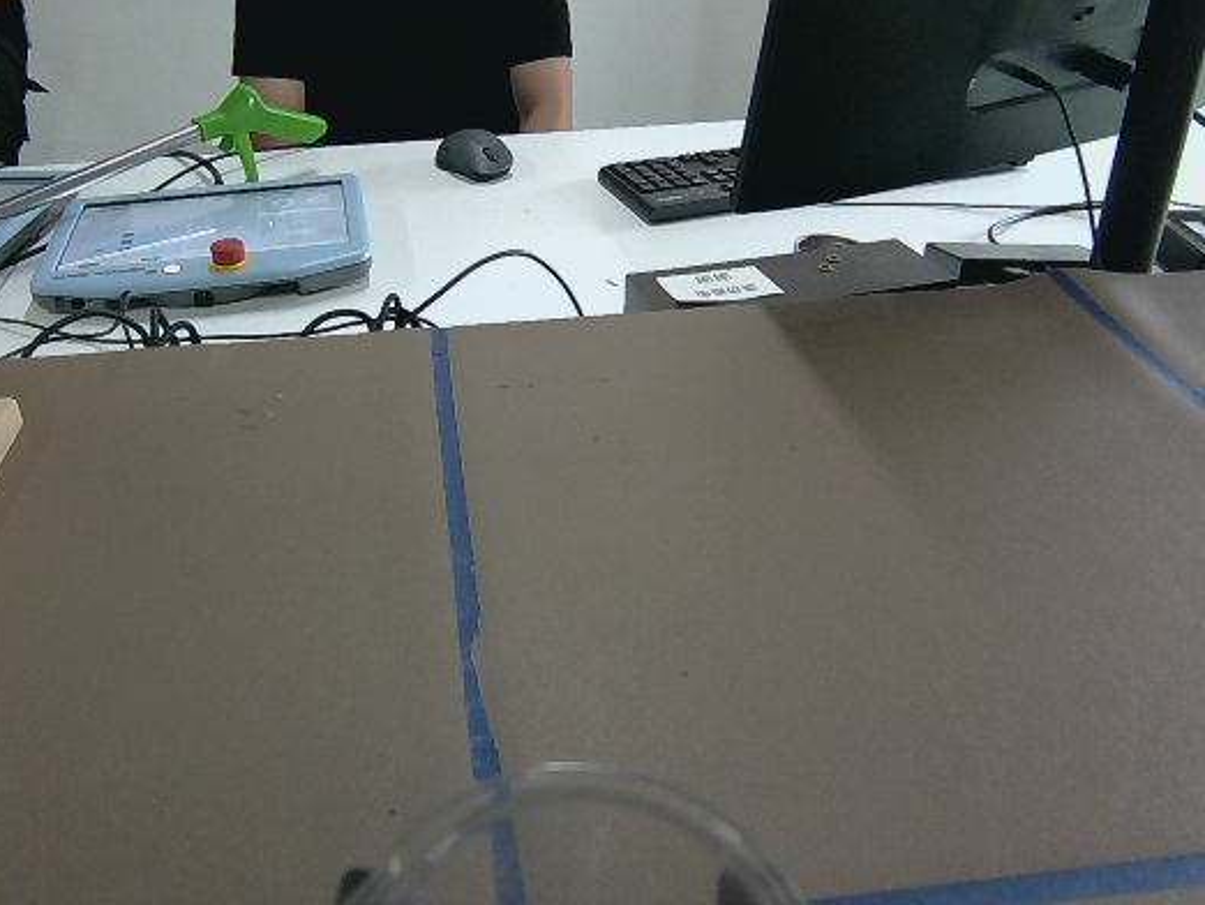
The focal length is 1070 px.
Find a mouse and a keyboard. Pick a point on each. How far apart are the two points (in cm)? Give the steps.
Mouse: pixel (469, 153), depth ≈ 119.6 cm
Keyboard: pixel (679, 188), depth ≈ 110.0 cm
Gap in the image plane ≈ 22.3 cm
Depth gap = 119.6 − 110.0 = 9.6 cm
Total distance = √(gap in the image plane² + depth gap²) = √(22.3² + 9.6²) = 24.3 cm
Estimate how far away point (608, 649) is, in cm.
42.3
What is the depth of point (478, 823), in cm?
34.6
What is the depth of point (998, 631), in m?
0.425
